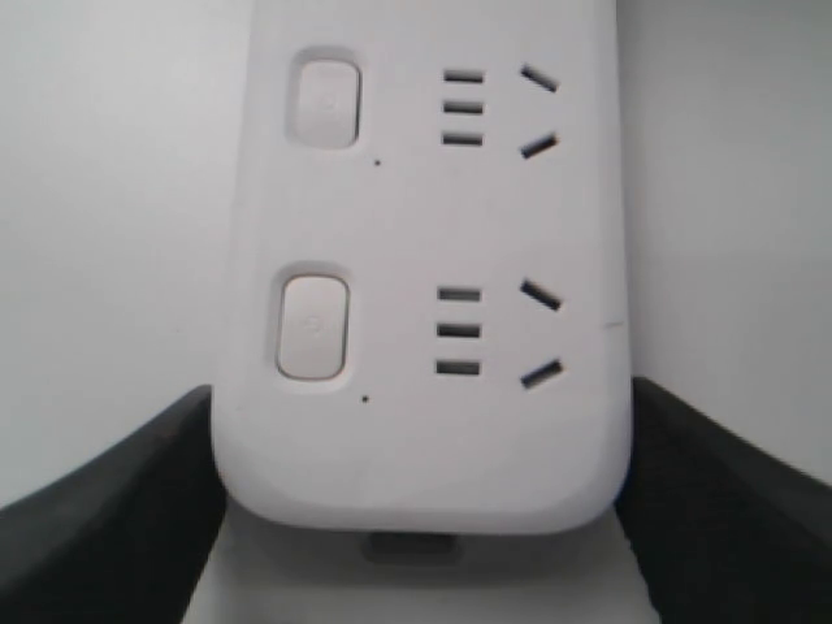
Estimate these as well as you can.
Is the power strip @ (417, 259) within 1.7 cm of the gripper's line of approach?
No.
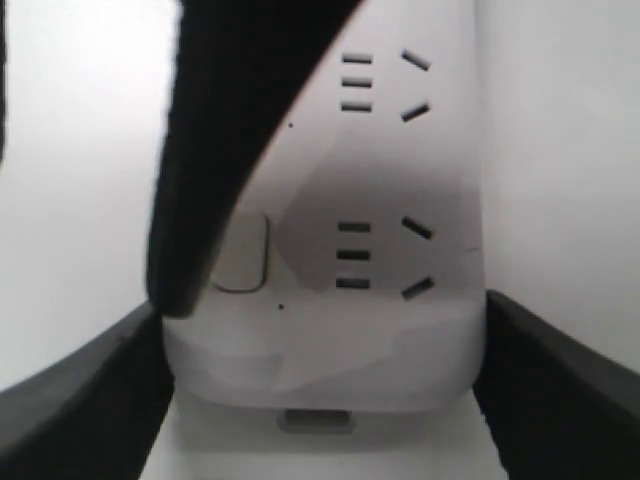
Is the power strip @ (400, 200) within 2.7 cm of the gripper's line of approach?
No.
